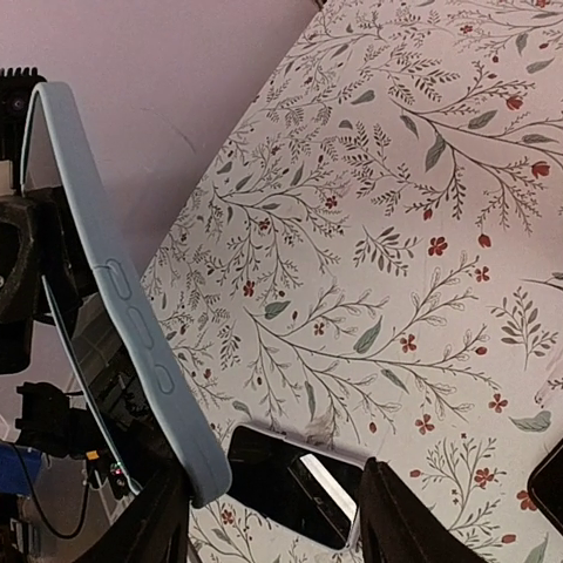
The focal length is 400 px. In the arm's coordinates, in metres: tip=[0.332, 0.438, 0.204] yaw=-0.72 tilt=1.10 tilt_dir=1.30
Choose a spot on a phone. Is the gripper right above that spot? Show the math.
Phone: at (298, 486)
Spot straight below the gripper: (468, 461)
Offset right in the picture ≈ -0.134 m
Offset up in the picture ≈ -0.006 m
Picture right, in the arm's axes = (cos(yaw), sin(yaw)) = (cos(-0.72), sin(-0.72)) = (0.752, -0.659)
Picture up, in the arm's axes = (-sin(yaw), cos(yaw)) = (0.659, 0.752)
Move = offset right × picture right + offset up × picture up = -0.134 × (0.752, -0.659) + (-0.006) × (0.659, 0.752) = (-0.105, 0.084) m
New position = tip + move = (0.332, 0.438) + (-0.105, 0.084) = (0.227, 0.522) m
Distance to move = √((-0.105)² + 0.084²) = 0.134 m
Lined up (within 0.02 m)? 0.134 ≥ 0.02, so no
